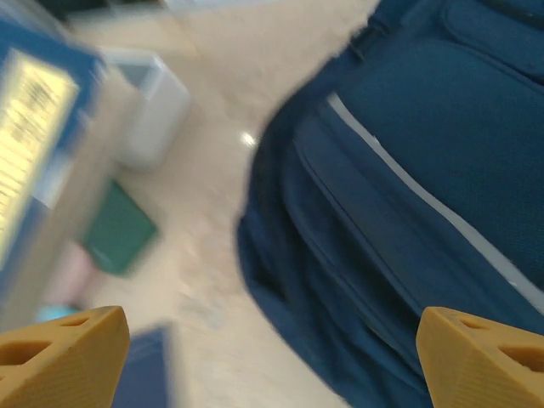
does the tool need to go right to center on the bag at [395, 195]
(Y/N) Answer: Y
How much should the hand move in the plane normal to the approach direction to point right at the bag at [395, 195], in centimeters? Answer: Right 7.9 centimeters, then down 2.2 centimeters
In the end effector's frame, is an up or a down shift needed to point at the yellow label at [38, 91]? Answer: Up
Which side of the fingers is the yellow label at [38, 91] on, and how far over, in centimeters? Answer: Left 11.4 centimeters
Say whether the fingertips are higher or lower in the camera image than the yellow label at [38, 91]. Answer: Lower
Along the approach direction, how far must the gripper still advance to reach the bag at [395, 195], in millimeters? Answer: 129 millimeters
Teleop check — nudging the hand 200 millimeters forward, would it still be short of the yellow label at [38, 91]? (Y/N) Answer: N
